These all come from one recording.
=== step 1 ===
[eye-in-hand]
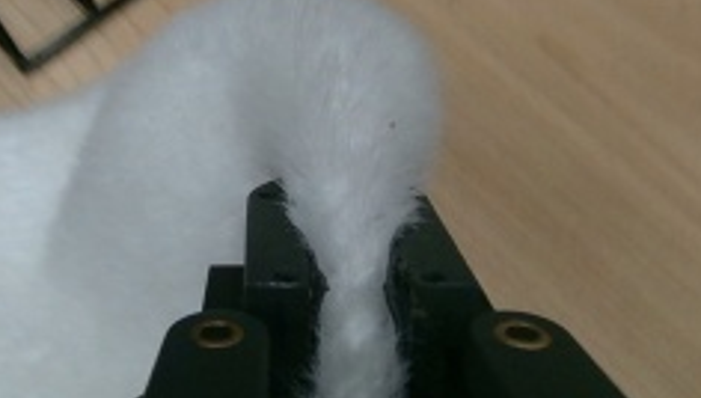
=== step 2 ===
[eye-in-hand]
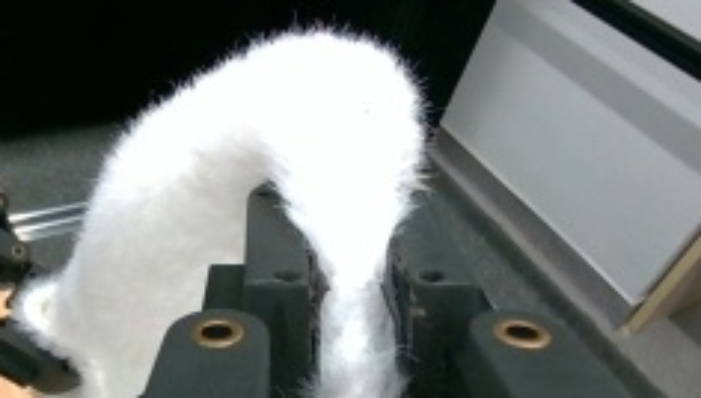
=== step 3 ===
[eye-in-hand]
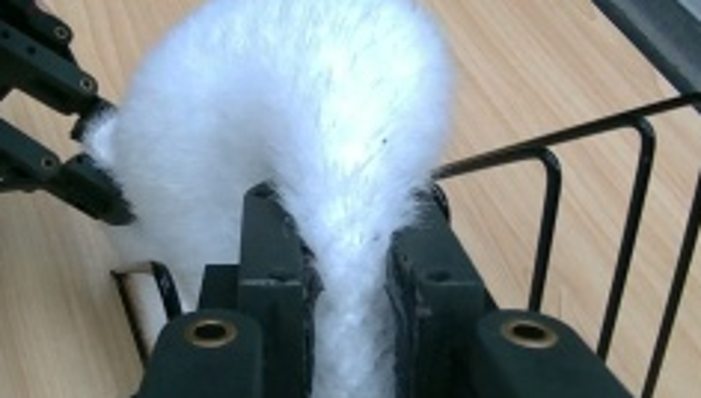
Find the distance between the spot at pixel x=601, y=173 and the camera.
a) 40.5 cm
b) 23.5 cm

a)

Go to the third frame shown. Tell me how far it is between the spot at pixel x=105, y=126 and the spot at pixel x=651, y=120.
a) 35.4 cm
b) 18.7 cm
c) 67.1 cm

a)

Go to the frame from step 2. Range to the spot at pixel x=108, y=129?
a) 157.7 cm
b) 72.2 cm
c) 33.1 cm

a)

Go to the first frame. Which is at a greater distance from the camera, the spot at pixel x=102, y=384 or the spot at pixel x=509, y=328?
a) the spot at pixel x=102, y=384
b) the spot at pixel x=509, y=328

a)

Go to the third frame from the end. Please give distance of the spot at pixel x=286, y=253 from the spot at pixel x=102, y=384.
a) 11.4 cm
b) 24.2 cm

a)

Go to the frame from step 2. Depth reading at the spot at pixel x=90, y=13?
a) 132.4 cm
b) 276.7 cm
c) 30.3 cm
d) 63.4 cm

a)

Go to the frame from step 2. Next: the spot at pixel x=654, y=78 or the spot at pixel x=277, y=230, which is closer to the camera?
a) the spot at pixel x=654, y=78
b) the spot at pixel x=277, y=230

b)

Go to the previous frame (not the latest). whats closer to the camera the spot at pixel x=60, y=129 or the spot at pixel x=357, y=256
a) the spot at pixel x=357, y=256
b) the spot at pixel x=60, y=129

a)

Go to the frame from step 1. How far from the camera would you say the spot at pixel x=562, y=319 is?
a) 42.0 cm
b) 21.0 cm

b)

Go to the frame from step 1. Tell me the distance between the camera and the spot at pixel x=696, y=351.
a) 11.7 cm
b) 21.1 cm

b)

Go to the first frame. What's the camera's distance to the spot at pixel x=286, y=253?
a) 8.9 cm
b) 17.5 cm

a)

